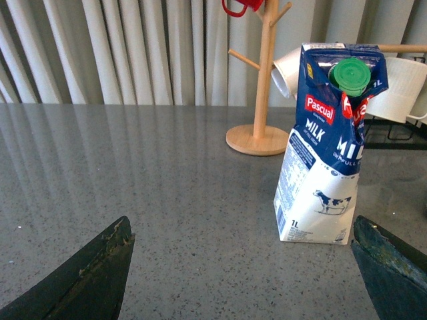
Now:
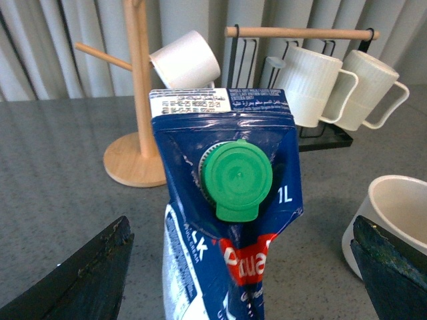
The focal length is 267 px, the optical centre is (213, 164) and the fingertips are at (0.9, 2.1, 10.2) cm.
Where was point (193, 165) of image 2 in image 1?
[326, 71]
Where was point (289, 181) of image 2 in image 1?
[380, 77]
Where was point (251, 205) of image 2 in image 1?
[357, 88]
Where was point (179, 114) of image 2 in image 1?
[319, 48]
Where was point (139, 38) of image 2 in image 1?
[269, 47]
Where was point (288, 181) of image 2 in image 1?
[380, 77]
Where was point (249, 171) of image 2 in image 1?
[357, 72]
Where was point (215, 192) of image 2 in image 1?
[338, 79]
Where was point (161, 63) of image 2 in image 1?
[281, 65]
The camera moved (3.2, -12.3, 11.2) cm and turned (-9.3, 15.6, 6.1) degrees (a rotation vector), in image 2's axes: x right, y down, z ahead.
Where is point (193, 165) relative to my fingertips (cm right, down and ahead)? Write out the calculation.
In image 1: (326, 71)
Lens distortion: small
With the camera's turn undone = (326, 71) rotated by (9.3, -15.6, -6.1) degrees = (240, 20)
Parallax in y = 20 - 165 = -145 px
Pixels from centre = 20 - 164 = -144 px
Depth = (focal length * move down - pixels from centre * move ahead) / parallax = (267 * (-12.3) - (-144) * 11.2) / (-145) = (-3284.1 - (-1612.8)) / (-145) = -1671.3 / (-145) = 11.5 cm
Right of the camera = (x - centre x) * depth / focal length = (193 - 213) * 11.5 / 267 = -0.9 cm
Down from the camera = (y - centre y) * depth / focal length = (165 - 164) * 11.5 / 267 = 0.0 cm
From the fingertips = (right, down, depth) - fingertips = (-0.9, 0.0, 11.5) - (0.9, 2.1, 10.2) = (-1.8, -2.1, 1.3) cm
If I closed now, would that point be between the fingertips? no
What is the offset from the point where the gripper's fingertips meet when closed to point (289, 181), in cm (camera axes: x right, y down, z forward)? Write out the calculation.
In image 1: (380, 77)
Lens distortion: small
With the camera's turn undone = (380, 77) rotated by (9.3, -15.6, -6.1) degrees = (288, 26)
Parallax in y = 26 - 181 = -155 px
Pixels from centre = 26 - 164 = -138 px
Depth = (focal length * move down - pixels from centre * move ahead) / parallax = (267 * (-12.3) - (-138) * 11.2) / (-155) = (-3284.1 - (-1545.6)) / (-155) = -1738.5 / (-155) = 11.2 cm
Right of the camera = (x - centre x) * depth / focal length = (289 - 213) * 11.2 / 267 = 3.2 cm
Down from the camera = (y - centre y) * depth / focal length = (181 - 164) * 11.2 / 267 = 0.7 cm
From the fingertips = (right, down, depth) - fingertips = (3.2, 0.7, 11.2) - (0.9, 2.1, 10.2) = (2.3, -1.4, 1.0) cm
If I closed now, would that point be between the fingertips? no
